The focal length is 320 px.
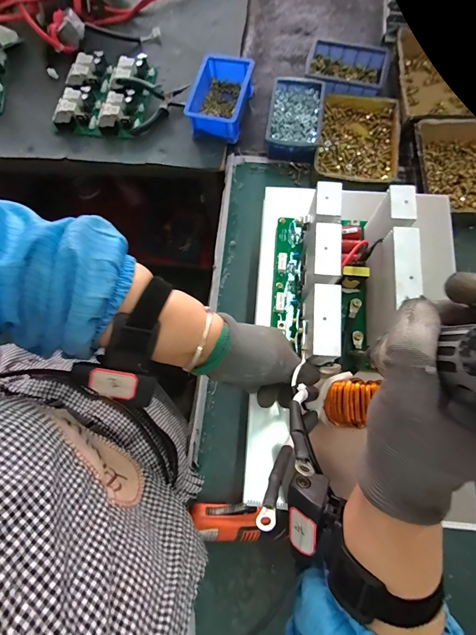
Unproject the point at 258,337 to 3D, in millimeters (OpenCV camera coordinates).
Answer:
(20, 19, 298)

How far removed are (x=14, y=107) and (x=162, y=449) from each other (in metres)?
0.783

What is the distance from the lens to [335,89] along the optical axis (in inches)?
23.35

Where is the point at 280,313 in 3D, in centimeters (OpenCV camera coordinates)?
(5.1, -0.5, 38.2)

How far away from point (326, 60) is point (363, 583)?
80.0 cm

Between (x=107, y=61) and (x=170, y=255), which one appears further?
(x=170, y=255)

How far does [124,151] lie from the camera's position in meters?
0.621

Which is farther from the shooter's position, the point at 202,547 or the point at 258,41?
the point at 258,41

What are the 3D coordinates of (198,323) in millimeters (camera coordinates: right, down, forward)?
(-33, 5, 267)

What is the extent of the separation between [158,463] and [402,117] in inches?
26.50

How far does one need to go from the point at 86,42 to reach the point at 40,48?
11.0 centimetres

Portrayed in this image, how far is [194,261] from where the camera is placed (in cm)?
110.9

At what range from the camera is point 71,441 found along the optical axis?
0.220 m

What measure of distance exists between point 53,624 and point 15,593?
2.4 cm

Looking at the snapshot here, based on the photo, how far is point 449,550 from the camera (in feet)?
1.456

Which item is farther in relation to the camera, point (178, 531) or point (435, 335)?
point (178, 531)

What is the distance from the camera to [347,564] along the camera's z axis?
21.1cm

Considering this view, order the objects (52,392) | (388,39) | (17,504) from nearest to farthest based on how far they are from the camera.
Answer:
(17,504) < (52,392) < (388,39)

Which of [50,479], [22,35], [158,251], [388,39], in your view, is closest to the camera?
[50,479]

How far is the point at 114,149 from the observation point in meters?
0.623

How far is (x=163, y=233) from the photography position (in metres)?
1.065

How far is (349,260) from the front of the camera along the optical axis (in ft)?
1.202

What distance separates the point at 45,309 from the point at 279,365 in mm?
196
